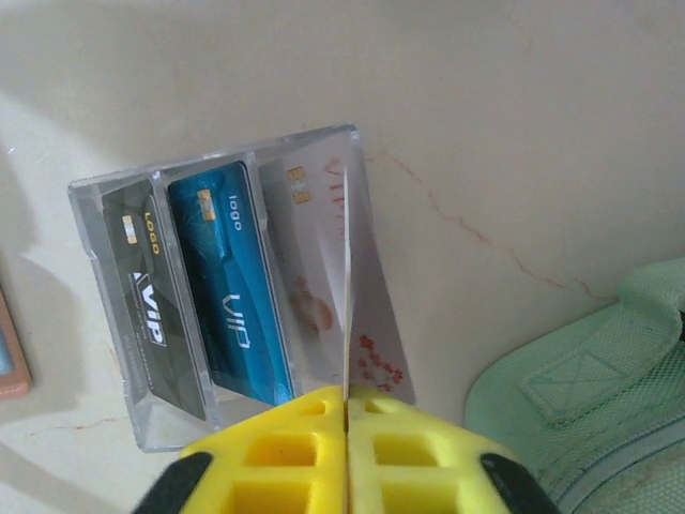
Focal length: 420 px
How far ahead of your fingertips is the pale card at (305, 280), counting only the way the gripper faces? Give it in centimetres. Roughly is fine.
6cm.
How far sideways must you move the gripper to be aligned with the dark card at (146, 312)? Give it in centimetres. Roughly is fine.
Left: 8cm.
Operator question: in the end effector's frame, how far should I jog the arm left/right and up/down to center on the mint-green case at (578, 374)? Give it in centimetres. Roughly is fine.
Right: 9cm, then down: 4cm.
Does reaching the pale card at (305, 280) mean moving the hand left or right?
Left.
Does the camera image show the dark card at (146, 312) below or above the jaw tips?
Above.
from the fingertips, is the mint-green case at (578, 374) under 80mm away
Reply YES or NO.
NO.
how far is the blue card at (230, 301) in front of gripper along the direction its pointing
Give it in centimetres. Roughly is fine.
6cm.
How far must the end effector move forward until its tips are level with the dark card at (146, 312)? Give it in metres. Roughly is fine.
0.07m.
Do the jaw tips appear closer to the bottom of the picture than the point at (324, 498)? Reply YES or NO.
NO.
